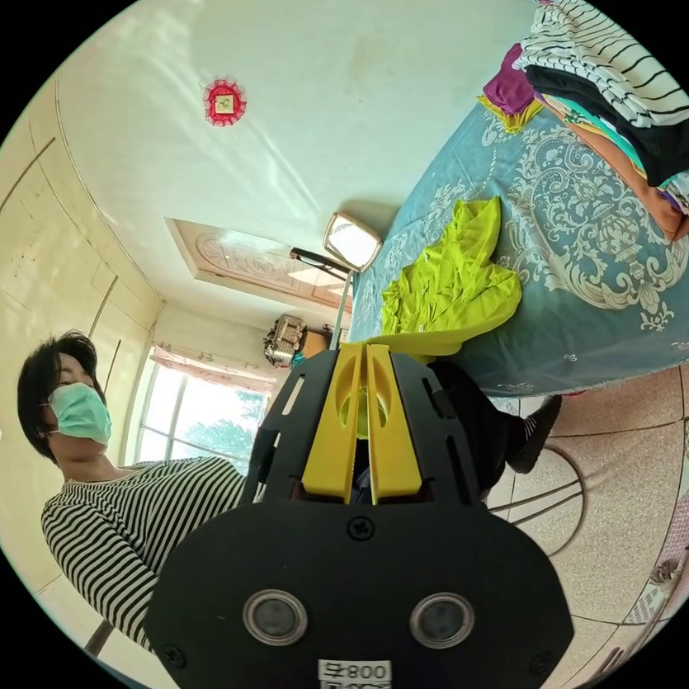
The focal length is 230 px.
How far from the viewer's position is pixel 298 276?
2646mm

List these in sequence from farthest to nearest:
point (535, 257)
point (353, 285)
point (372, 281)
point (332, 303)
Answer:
point (332, 303), point (353, 285), point (372, 281), point (535, 257)

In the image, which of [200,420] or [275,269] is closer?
[275,269]

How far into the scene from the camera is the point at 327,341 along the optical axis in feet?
12.004

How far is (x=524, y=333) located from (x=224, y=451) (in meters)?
4.707

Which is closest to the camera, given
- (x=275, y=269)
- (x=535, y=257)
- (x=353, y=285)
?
(x=535, y=257)

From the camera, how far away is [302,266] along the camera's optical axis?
2433 mm

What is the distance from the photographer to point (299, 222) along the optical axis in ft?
5.631

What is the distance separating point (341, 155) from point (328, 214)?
0.501m

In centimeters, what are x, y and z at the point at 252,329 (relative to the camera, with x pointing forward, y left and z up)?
(409.5, 170.8, 27.9)

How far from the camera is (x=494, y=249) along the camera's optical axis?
1.554 feet

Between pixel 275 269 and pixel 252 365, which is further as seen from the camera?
pixel 252 365

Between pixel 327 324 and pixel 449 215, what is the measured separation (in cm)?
286.8

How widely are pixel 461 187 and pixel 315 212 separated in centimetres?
118.7

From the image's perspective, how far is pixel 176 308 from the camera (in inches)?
149.94

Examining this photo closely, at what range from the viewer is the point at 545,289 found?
11.96 inches

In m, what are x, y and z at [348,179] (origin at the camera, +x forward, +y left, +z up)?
(1.262, -0.010, 1.048)

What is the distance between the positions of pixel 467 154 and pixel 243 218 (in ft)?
5.798

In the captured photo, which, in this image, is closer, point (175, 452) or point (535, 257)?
point (535, 257)

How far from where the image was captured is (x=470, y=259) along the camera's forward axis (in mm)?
518

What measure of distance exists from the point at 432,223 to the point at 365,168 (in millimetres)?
661

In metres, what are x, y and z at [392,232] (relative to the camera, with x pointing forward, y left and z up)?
(1.404, -0.306, 0.742)

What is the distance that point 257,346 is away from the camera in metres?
4.048
